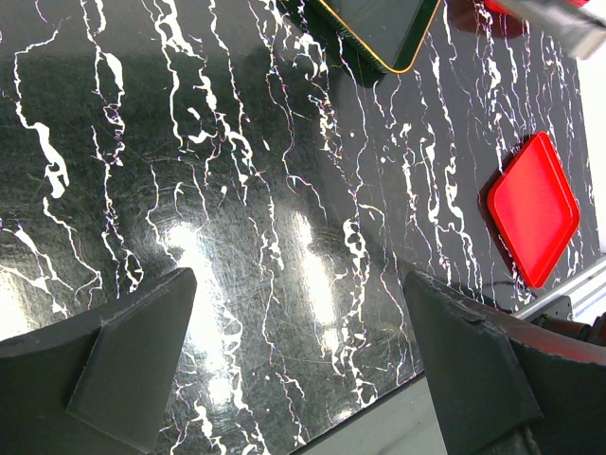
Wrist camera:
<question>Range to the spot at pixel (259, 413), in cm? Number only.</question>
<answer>33.6</answer>
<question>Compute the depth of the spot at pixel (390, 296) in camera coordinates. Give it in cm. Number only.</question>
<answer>41.9</answer>
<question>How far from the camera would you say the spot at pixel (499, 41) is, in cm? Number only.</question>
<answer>53.3</answer>
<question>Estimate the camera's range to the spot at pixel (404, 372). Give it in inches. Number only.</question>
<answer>16.9</answer>
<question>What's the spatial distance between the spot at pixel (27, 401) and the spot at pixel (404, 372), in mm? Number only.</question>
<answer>426</answer>
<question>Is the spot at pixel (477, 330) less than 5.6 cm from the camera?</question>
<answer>Nope.</answer>
